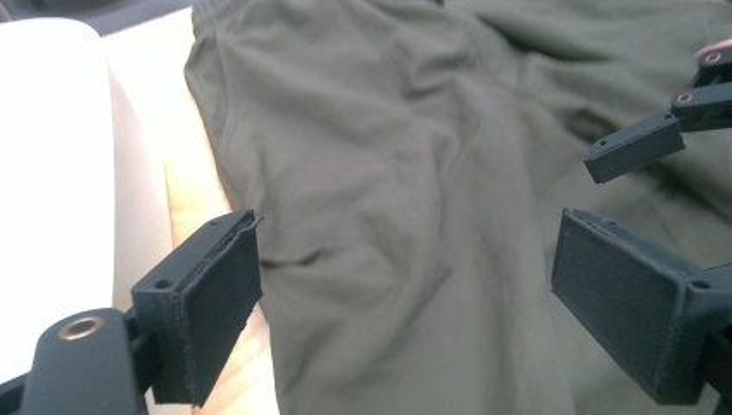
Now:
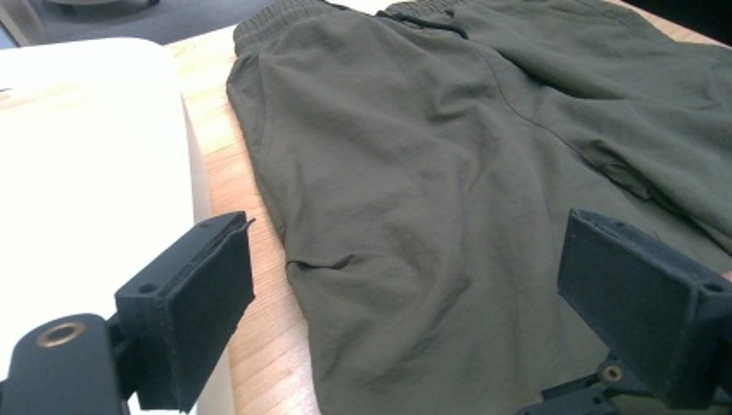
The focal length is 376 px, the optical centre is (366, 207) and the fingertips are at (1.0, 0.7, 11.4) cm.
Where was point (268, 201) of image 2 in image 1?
[230, 194]
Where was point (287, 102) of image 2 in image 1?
[249, 86]
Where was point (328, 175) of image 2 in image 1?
[296, 162]
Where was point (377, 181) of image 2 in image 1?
[348, 166]
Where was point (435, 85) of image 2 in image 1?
[410, 58]
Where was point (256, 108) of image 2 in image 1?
[217, 94]
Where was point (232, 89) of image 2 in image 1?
[190, 75]
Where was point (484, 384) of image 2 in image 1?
[468, 383]
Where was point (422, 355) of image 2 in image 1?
[399, 355]
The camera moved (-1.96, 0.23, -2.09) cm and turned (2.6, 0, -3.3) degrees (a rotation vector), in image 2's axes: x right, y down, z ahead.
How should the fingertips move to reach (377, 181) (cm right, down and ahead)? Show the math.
In image 1: (348, 166)
Lens distortion: small
Corrected for the turn = (348, 166) rotated by (-2.6, 0, 3.3) degrees = (350, 182)
Shift in x = 350 - 377 = -27 px
Pixels from centre = 350 - 366 = -16 px
Depth = (focal length * move right - pixels from centre * move ahead) / shift = (376 * (-1.96) - (-16) * (-2.09)) / (-27) = (-736.96 - 33.44) / (-27) = -770.4 / (-27) = 28.5 cm
Right of the camera = (x - centre x) * depth / focal length = (377 - 366) * 28.5 / 376 = 0.8 cm
Down from the camera = (y - centre y) * depth / focal length = (181 - 207) * 28.5 / 376 = -2.0 cm
Offset = (right, down, depth) - fingertips = (0.8, -2.0, 28.5) - (1.0, 0.7, 11.4) = (-0.2, -2.7, 17.1) cm
If I closed now, would that point be between the fingertips? no
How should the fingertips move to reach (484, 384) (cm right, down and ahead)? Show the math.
In image 1: (468, 383)
Lens distortion: small
Corrected for the turn = (468, 383) rotated by (-2.6, 0, 3.3) degrees = (459, 410)
Shift in y = 410 - 384 = 26 px
Pixels from centre = 410 - 207 = 203 px
Depth = (focal length * move down - pixels from centre * move ahead) / shift = (376 * 0.23 - 203 * (-2.09)) / 26 = (86.48 - (-424.27)) / 26 = 510.75 / 26 = 19.6 cm
Right of the camera = (x - centre x) * depth / focal length = (484 - 366) * 19.6 / 376 = 6.2 cm
Down from the camera = (y - centre y) * depth / focal length = (384 - 207) * 19.6 / 376 = 9.2 cm
Offset = (right, down, depth) - fingertips = (6.2, 9.2, 19.6) - (1.0, 0.7, 11.4) = (5.2, 8.5, 8.2) cm
If I closed now, would that point be between the fingertips? no
